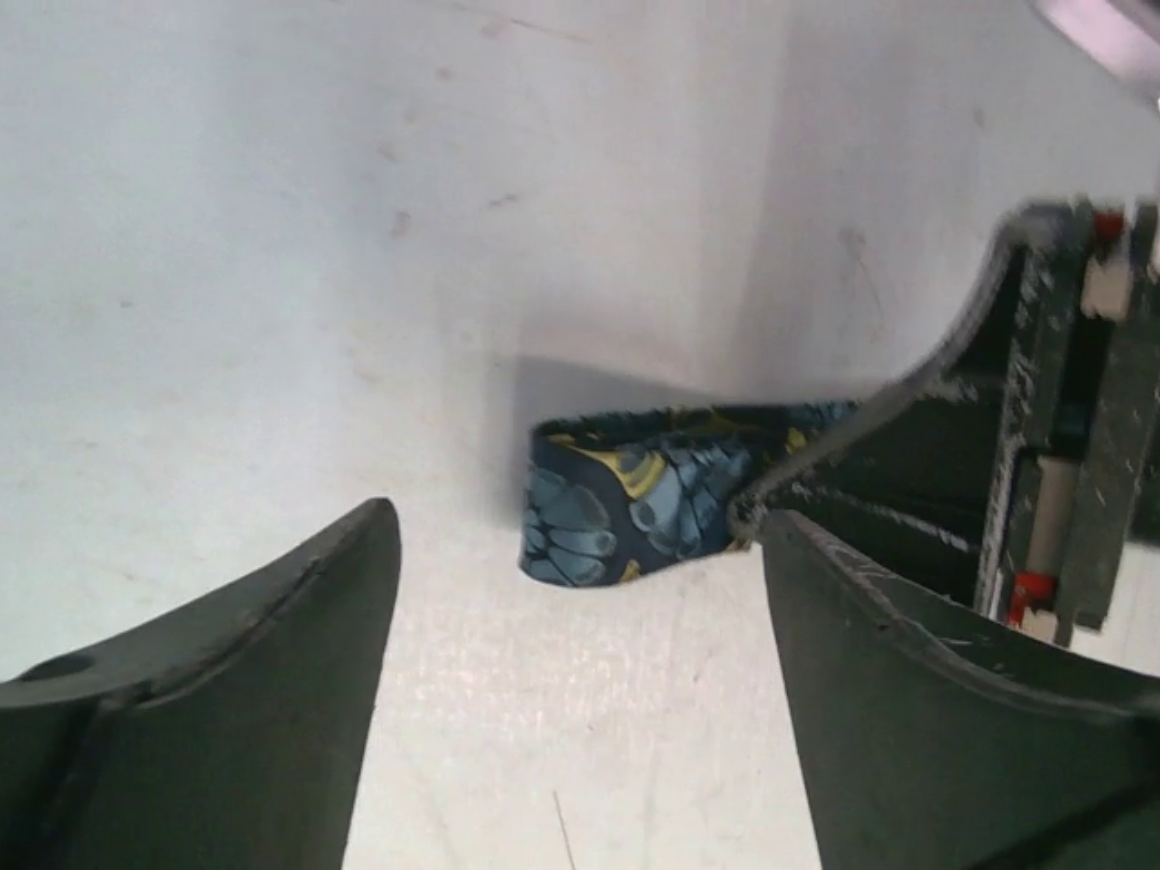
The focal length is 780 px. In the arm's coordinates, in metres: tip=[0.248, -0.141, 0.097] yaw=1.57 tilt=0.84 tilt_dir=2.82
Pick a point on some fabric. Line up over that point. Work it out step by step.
Fabric: at (638, 475)
Going straight down, the gripper lands at: (478, 467)
Error right in the picture ≈ 0.038 m
Error up in the picture ≈ 0.000 m
Picture right, in the arm's axes = (cos(yaw), sin(yaw)) = (cos(1.57), sin(1.57)) = (0.001, 1.000)
Picture up, in the arm's axes = (-sin(yaw), cos(yaw)) = (-1.000, 0.001)
Move = error right × picture right + error up × picture up = 0.038 × (0.001, 1.000) + 0.000 × (-1.000, 0.001) = (0.000, 0.038) m
Goal = tip + move = (0.248, -0.141) + (0.000, 0.038) = (0.248, -0.103) m
Distance to move = √(0.000² + 0.038²) = 0.038 m
Lined up already (within 0.02 m)? 0.038 ≥ 0.02, so no
